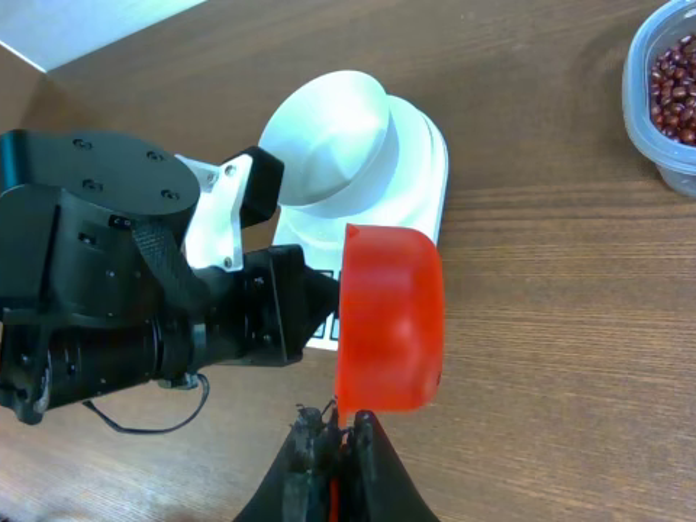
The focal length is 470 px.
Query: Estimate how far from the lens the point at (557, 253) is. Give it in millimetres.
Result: Estimated at 325 mm.
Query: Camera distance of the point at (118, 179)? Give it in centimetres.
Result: 17.0 cm or so.
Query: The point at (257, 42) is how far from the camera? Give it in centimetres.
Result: It's 60.7 cm away.
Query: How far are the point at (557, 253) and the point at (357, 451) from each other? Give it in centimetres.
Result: approx 29.2 cm
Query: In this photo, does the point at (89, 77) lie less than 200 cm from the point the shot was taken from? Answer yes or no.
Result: Yes.
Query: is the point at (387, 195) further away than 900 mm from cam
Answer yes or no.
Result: No.
